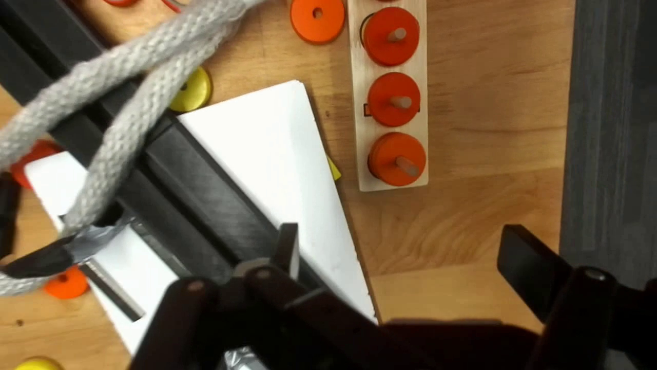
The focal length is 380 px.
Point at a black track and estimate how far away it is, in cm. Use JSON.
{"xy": [199, 189], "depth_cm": 24.8}
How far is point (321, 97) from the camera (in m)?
0.274
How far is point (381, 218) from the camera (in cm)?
30.3
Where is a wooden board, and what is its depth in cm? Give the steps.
Pixel: (364, 77)
Endpoints: (353, 96), (427, 94)
Size in the image = √((427 − 353)² + (96 − 94)²) = 74 px
Physical size ≈ 5.4 cm
Distance = focal length × physical size / size in the image = 380 × 5.4 / 74 = 27.7 cm
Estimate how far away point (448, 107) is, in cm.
28.5
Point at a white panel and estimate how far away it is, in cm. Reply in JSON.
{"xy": [287, 154], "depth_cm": 26.1}
